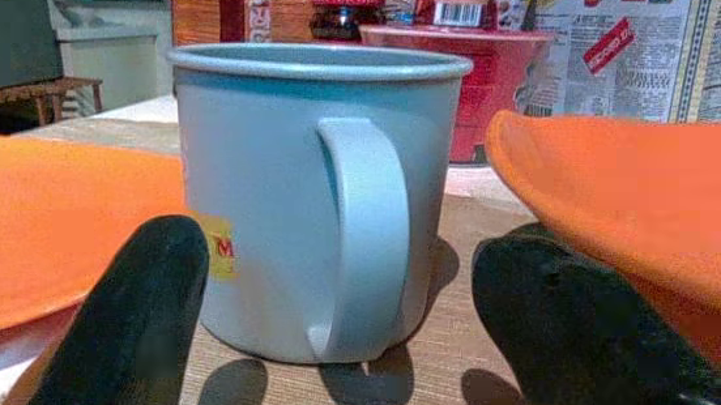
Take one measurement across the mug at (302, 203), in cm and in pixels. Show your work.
Actual size ≈ 6.8 cm
Opposite edges: (188, 203), (442, 203)
Size in the image = 442 − 188 = 254 px
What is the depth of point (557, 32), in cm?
38.5
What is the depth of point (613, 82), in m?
0.35
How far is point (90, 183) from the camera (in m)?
0.26
